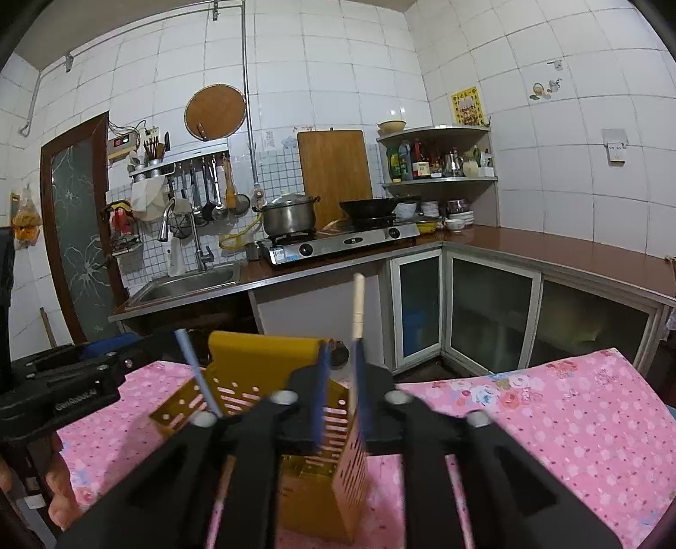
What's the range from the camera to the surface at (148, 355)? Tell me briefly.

It's about 6 inches away.

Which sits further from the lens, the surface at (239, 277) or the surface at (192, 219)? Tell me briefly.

Looks like the surface at (192, 219).

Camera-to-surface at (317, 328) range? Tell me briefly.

The camera is 45 inches from the surface at (317, 328).

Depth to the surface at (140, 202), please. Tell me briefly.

40 inches from the camera.

